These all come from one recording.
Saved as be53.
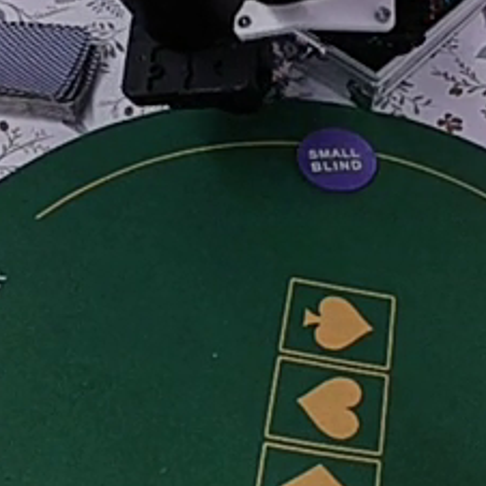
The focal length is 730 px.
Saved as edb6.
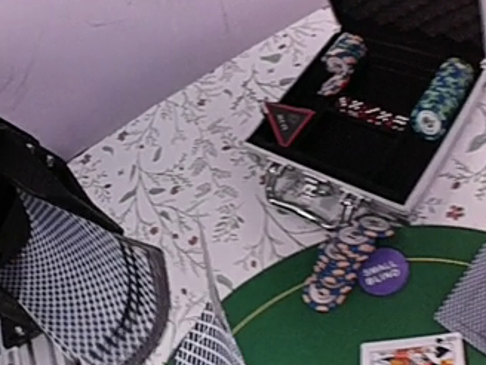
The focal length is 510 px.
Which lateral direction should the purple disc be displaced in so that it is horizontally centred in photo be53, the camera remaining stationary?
left
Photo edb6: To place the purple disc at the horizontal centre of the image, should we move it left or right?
left
